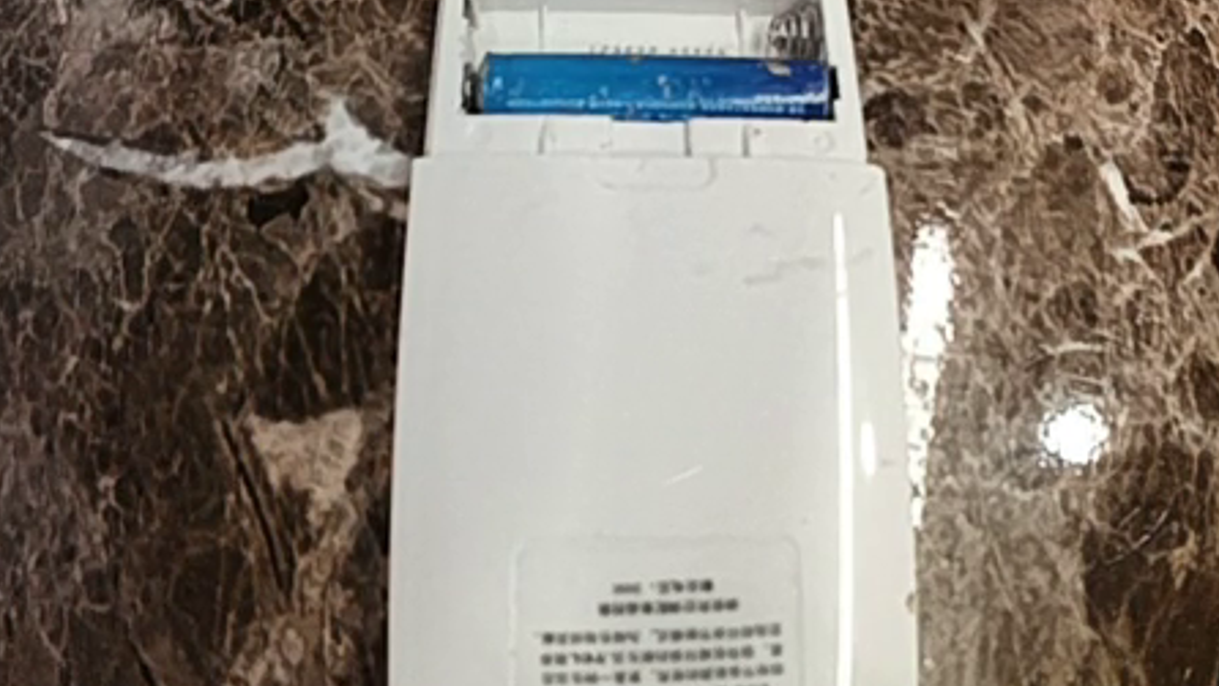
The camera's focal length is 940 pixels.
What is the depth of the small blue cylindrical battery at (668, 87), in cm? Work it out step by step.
Actual span ~ 4.3 cm
Edge pixels: (479, 87), (832, 87)
Apparent span = 832 - 479 = 353 px
Depth = focal length * actual span / apparent span = 940 * 4.3 / 353 = 11.5 cm
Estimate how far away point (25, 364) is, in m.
0.107
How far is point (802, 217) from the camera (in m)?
0.103
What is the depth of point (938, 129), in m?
0.128
